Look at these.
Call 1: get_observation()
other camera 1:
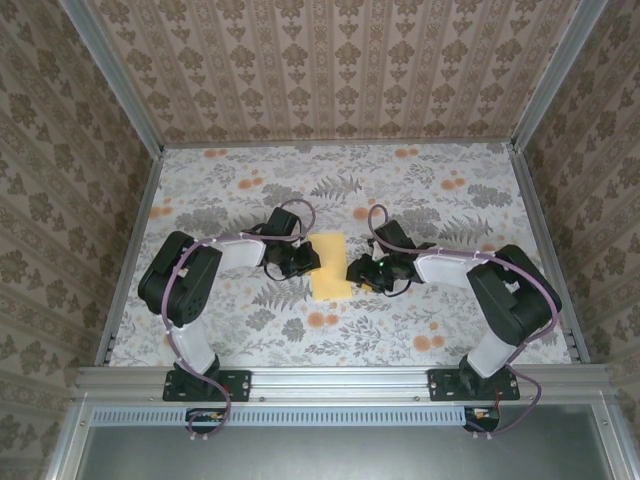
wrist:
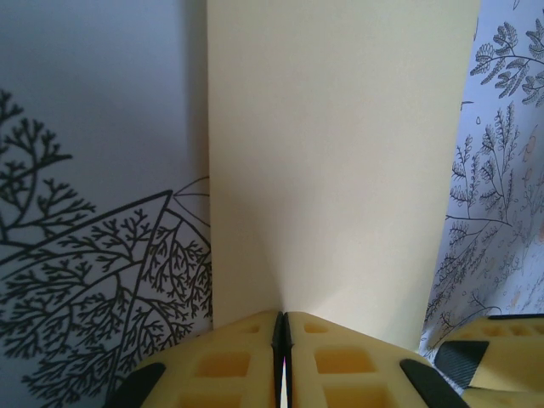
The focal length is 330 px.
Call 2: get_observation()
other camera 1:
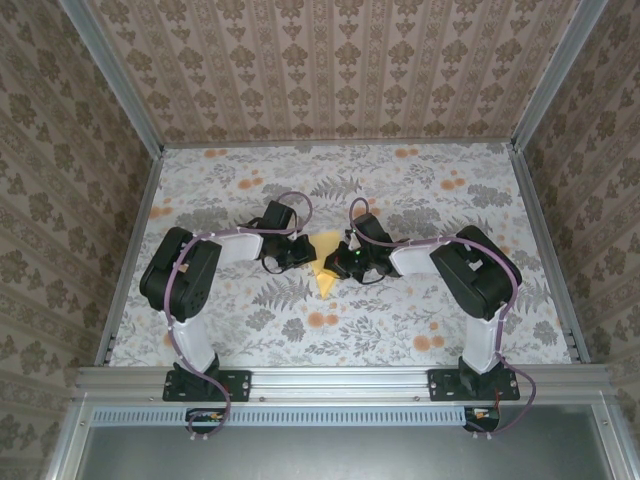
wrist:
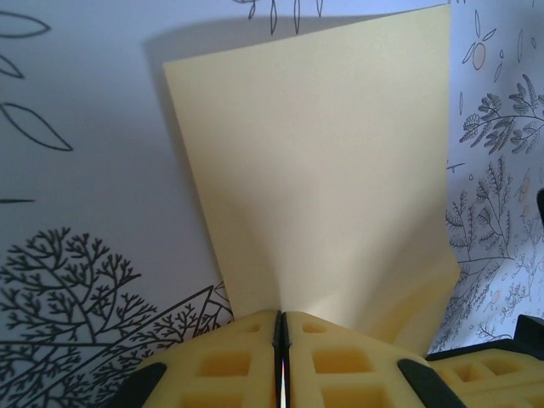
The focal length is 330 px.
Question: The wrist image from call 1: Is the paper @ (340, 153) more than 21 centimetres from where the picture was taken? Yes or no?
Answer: no

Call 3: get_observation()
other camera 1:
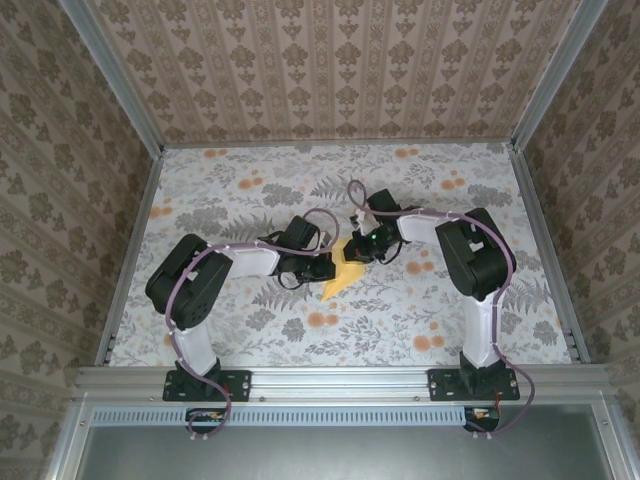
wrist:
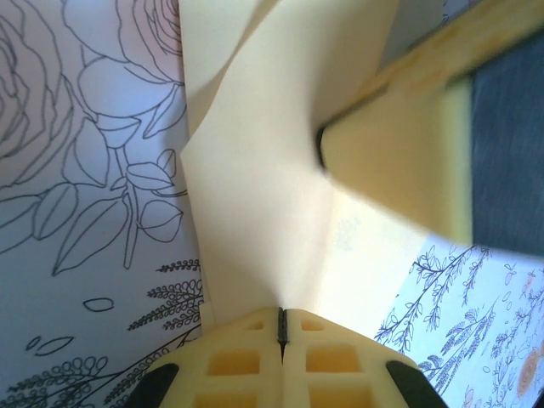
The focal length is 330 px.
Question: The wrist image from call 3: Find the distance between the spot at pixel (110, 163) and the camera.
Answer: around 6.3 centimetres

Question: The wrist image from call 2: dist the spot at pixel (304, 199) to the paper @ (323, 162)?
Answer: around 1.1 centimetres

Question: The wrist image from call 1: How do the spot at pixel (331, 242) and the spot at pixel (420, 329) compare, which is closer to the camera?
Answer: the spot at pixel (331, 242)

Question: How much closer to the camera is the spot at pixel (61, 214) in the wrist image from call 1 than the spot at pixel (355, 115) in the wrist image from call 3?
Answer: 2.4 centimetres

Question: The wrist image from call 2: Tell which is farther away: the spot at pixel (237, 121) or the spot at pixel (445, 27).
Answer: the spot at pixel (445, 27)

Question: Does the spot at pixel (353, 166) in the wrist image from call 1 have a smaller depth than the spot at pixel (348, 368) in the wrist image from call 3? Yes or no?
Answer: no

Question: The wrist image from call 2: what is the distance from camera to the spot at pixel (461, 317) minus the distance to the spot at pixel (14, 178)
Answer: around 12.5 centimetres

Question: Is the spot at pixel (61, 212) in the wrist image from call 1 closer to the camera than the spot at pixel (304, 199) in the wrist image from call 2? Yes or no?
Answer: yes

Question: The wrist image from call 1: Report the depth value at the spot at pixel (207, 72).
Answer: around 6.1 centimetres

